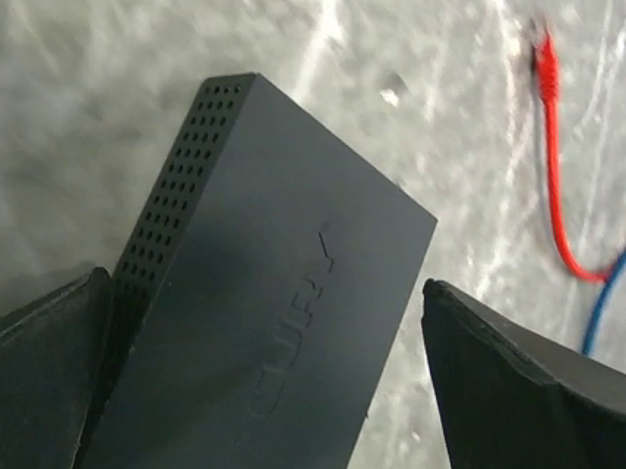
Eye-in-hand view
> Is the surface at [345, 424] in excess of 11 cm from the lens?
yes
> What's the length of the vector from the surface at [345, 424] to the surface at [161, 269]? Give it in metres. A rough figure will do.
0.09 m
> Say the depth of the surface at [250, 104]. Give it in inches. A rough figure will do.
6 in
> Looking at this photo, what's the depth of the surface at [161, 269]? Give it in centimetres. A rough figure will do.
14 cm
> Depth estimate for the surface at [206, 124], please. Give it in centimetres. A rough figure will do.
16 cm
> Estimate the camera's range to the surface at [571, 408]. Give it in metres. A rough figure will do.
0.07 m
